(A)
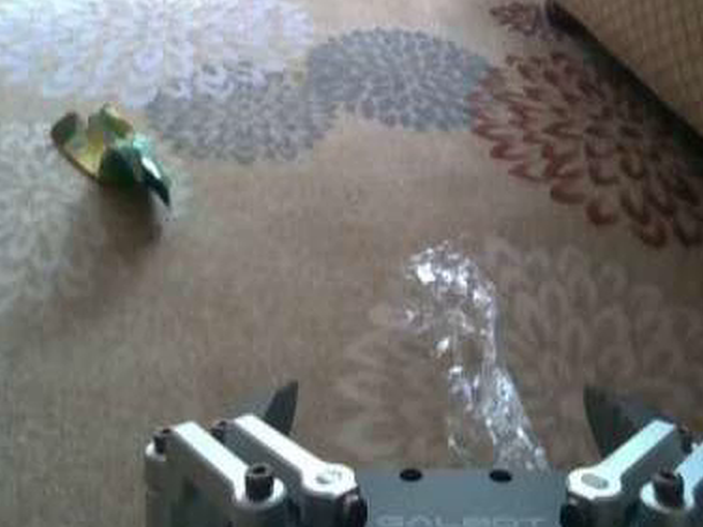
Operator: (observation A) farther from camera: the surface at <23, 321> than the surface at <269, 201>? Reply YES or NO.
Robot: NO
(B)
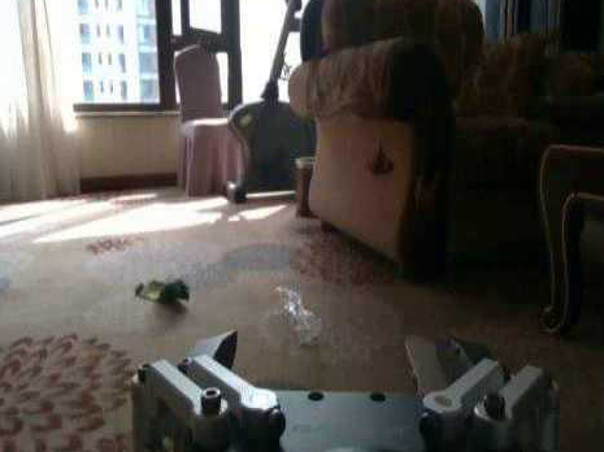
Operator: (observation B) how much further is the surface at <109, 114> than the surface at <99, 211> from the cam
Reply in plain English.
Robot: Roughly 61.4 cm farther from the camera.
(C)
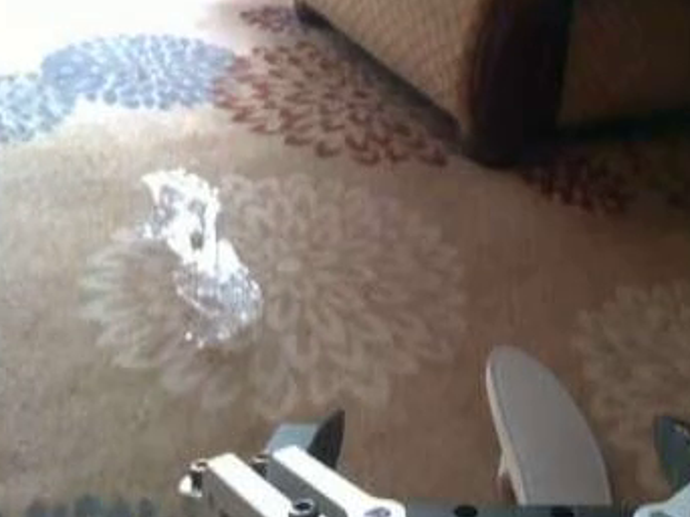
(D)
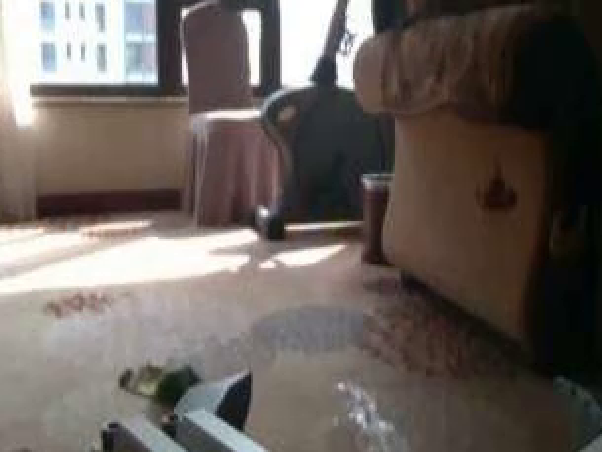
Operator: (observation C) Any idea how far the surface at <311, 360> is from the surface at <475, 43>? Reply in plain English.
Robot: Best guess: 52.4 cm.
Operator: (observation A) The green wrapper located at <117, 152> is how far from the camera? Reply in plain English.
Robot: The green wrapper located at <117, 152> sits about 72.6 cm away.
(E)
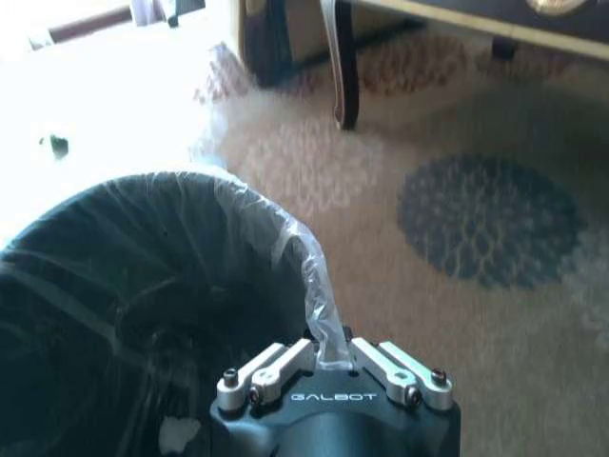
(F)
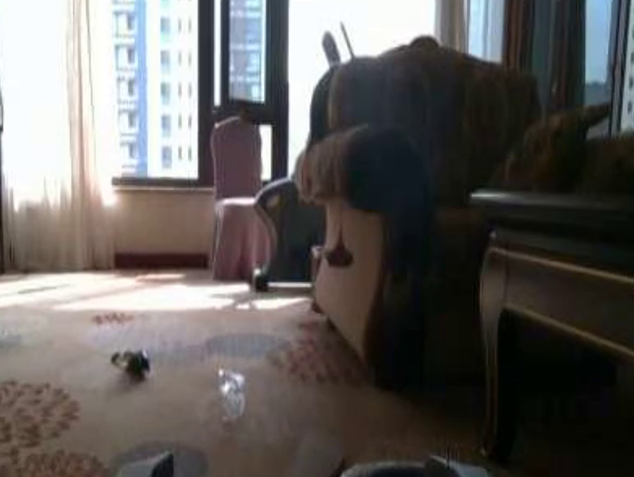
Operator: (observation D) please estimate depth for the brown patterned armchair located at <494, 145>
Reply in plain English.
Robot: It's roughly 163.1 cm from the lens.
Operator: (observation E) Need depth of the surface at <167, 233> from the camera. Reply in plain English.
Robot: Close to 23.2 cm.
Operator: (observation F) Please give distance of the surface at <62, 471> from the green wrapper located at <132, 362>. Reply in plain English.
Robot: I'd say 66.3 cm.
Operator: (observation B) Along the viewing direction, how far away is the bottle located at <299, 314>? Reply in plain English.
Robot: The bottle located at <299, 314> sits about 131.8 cm away.
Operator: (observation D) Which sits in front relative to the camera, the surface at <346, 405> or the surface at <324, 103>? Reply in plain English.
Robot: I'd say the surface at <346, 405>.
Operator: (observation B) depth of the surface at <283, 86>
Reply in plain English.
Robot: It's 332.9 cm away.
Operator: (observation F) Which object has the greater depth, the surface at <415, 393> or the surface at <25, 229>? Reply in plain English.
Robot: Probably the surface at <25, 229>.
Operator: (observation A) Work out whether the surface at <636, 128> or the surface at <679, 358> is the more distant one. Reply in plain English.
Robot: I'd go with the surface at <636, 128>.
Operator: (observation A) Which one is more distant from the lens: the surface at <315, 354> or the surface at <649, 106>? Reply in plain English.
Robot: The surface at <649, 106> sits farther back.
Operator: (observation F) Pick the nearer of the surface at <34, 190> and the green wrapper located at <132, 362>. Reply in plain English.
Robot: Pretty sure it's the green wrapper located at <132, 362>.
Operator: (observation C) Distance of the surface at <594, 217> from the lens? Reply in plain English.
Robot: The surface at <594, 217> sits about 98.2 cm away.
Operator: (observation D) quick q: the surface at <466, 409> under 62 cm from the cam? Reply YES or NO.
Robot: NO
